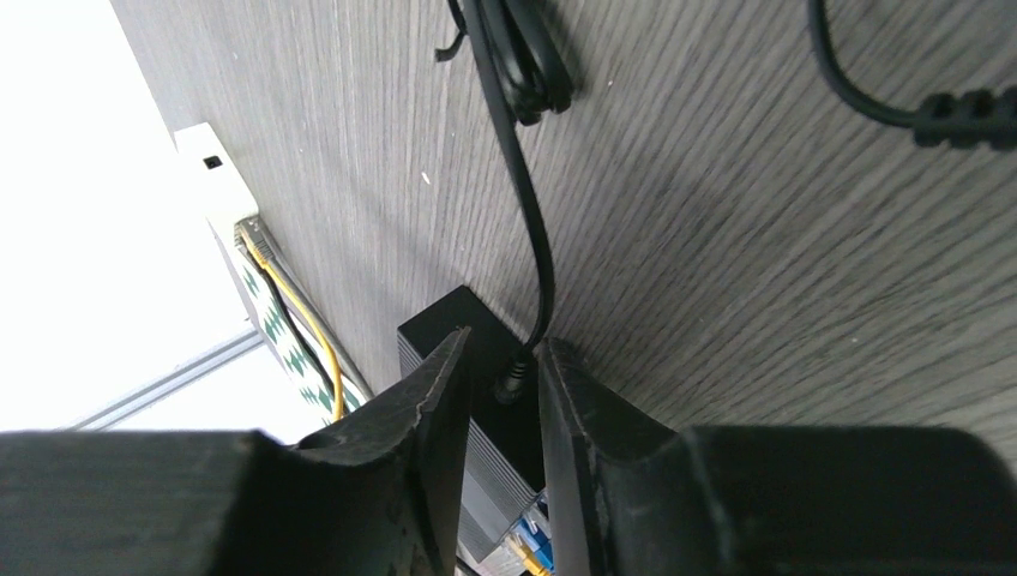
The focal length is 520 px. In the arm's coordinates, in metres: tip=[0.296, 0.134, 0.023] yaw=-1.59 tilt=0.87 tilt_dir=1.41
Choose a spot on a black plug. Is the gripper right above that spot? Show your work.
Black plug: pixel (513, 387)
Going straight down, the gripper lands at: (508, 343)
Gap right in the image: about 0.011 m
Gap up in the image: about -0.004 m
Image right, in the arm's axes = (cos(yaw), sin(yaw)) = (cos(-1.59), sin(-1.59)) = (-0.019, -1.000)
Image up, in the arm's axes = (-sin(yaw), cos(yaw)) = (1.000, -0.019)
Move = gap right * image right + gap up * image up = 0.011 * (-0.019, -1.000) + (-0.004) * (1.000, -0.019) = (-0.004, -0.011) m
Target = tip + move = (0.296, 0.134) + (-0.004, -0.011) = (0.292, 0.123) m
Length of the move = sqrt((-0.004)^2 + (-0.011)^2) = 0.012 m
Lined up (within 0.02 m)? 0.012 < 0.02, so yes
